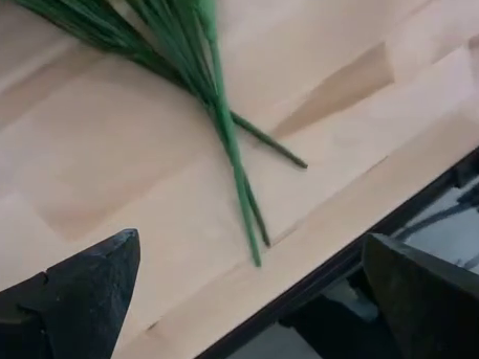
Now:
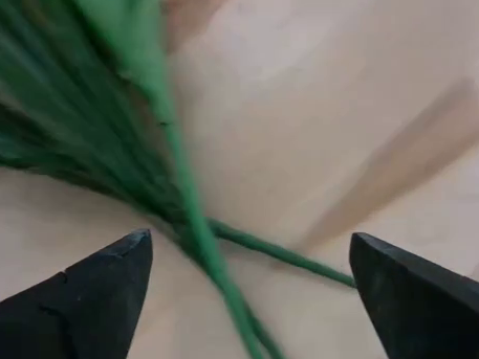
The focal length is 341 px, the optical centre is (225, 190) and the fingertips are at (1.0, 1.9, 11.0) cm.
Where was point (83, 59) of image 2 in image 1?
out of view
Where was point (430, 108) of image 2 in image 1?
[358, 59]
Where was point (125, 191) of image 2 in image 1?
[188, 76]
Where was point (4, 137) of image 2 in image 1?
[122, 31]
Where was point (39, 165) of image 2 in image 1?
[137, 53]
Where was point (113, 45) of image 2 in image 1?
out of view
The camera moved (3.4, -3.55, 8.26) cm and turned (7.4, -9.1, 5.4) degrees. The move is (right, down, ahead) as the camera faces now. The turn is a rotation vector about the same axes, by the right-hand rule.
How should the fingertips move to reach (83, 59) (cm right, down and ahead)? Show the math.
In image 1: out of view, so can't triangulate
Depth ≈ 10.0 cm
Right of the camera = (x − centre x) × depth ÷ focal length = (83 − 225) × 10.0 ÷ 341 = -4.2 cm
Down from the camera = (y − centre y) × depth ÷ focal length = (59 − 190) × 10.0 ÷ 341 = -3.8 cm
Offset = (right, down, depth) − fingertips = (-4.2, -3.8, 10.0) − (1.0, 1.9, 11.0) = (-5.2, -5.7, -1.0) cm
If I closed now, would that point be between the fingertips? no
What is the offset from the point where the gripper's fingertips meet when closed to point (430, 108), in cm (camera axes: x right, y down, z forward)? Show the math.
In image 1: (358, 59)
Lens distortion: small
With the camera's turn undone = (358, 59) rotated by (-7.4, 9.1, -5.4) degrees = (406, 85)
Disparity in x = 406 − 430 = -24 px
Pixels from centre = 406 − 225 = 181 px
Depth = (focal length × move right − pixels from centre × move ahead) ÷ disparity = (341 × 3.4 − 181 × 8.26) ÷ (-24) = (1159.4 − 1495.06) ÷ (-24) = -335.66 ÷ (-24) = 14.0 cm
Right of the camera = (x − centre x) × depth ÷ focal length = (430 − 225) × 14.0 ÷ 341 = 8.4 cm
Down from the camera = (y − centre y) × depth ÷ focal length = (108 − 190) × 14.0 ÷ 341 = -3.4 cm
Offset = (right, down, depth) − fingertips = (8.4, -3.4, 14.0) − (1.0, 1.9, 11.0) = (7.4, -5.3, 3.0) cm
If I closed now, would that point be between the fingertips? no
